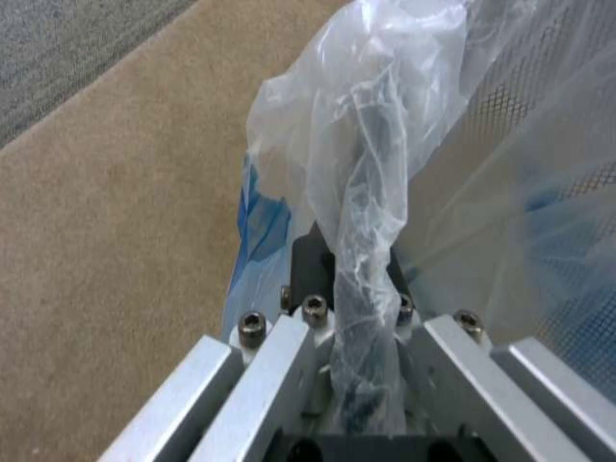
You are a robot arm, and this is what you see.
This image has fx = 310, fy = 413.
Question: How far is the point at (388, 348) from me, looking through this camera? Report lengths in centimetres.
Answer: 9.7 cm

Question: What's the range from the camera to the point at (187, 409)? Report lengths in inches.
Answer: 2.7 in

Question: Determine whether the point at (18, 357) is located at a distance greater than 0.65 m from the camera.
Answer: No

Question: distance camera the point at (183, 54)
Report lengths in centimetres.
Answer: 48.6 cm

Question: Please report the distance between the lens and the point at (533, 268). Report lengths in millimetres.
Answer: 189 mm

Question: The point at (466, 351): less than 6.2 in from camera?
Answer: Yes

